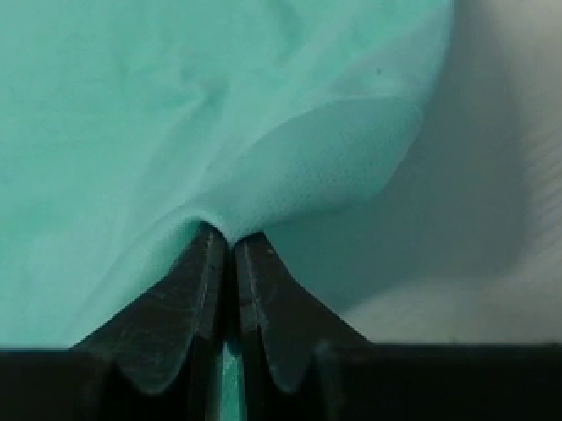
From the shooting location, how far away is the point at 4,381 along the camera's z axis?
3.2cm

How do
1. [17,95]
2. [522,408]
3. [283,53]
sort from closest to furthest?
1. [522,408]
2. [283,53]
3. [17,95]

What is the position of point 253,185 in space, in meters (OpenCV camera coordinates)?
(-0.007, -0.007, 0.166)

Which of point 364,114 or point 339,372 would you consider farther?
point 364,114

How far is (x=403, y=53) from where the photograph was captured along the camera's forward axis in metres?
0.217

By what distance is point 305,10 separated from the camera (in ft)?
0.876

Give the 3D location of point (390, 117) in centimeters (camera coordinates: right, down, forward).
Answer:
(3.2, -2.7, 19.6)

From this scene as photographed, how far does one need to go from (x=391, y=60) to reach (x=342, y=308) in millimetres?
95

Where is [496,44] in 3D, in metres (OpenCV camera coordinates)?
(0.076, -0.058, 0.235)

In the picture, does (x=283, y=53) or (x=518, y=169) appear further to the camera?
(x=283, y=53)

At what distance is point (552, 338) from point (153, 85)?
0.192 metres

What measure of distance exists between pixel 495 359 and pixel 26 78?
348mm

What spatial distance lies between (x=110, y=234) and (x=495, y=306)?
167 mm

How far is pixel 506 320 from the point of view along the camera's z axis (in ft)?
0.756

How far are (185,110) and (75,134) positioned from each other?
68mm

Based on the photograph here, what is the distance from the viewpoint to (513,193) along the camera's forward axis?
231 millimetres

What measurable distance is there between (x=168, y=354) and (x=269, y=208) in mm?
86

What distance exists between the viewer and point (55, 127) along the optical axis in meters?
0.328

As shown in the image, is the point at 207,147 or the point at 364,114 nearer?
the point at 364,114

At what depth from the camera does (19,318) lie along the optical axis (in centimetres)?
33.1

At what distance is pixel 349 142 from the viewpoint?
181 millimetres

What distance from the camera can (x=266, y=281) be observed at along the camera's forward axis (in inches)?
4.28

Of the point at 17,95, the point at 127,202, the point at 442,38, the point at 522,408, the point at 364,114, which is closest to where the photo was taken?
the point at 522,408
